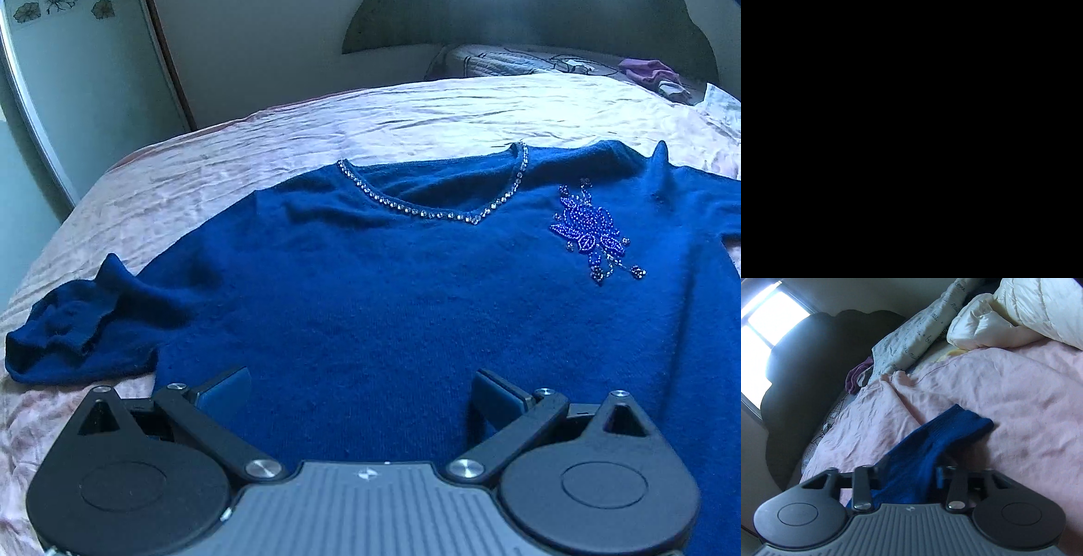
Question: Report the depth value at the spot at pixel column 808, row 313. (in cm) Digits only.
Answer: 102.8

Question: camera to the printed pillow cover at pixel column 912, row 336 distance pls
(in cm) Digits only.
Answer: 44.3

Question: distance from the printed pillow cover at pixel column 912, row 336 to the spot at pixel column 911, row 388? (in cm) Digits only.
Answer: 25.4

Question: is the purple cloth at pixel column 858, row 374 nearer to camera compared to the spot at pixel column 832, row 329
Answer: yes

